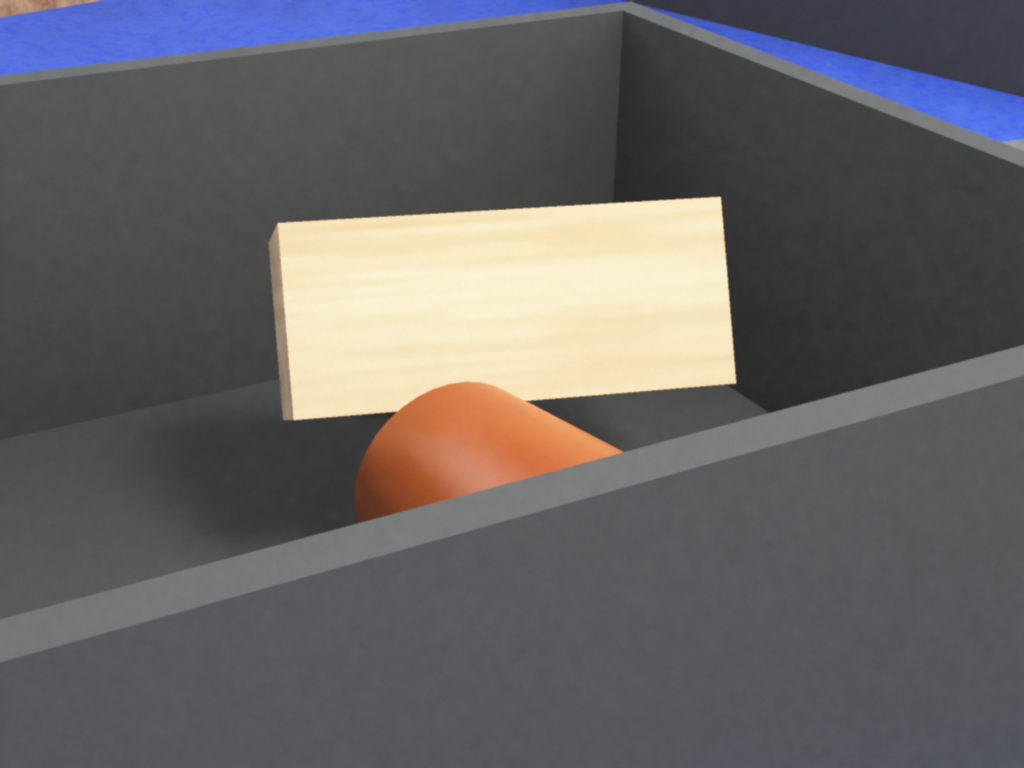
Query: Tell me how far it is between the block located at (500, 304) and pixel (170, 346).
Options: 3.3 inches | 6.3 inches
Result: 6.3 inches
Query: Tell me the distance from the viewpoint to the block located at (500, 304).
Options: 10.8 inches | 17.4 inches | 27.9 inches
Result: 17.4 inches
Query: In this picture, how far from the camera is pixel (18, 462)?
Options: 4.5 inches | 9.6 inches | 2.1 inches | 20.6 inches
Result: 20.6 inches
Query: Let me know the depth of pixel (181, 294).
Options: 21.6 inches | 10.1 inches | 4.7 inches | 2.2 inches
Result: 21.6 inches
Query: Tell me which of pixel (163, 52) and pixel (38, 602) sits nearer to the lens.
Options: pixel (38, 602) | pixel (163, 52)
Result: pixel (38, 602)
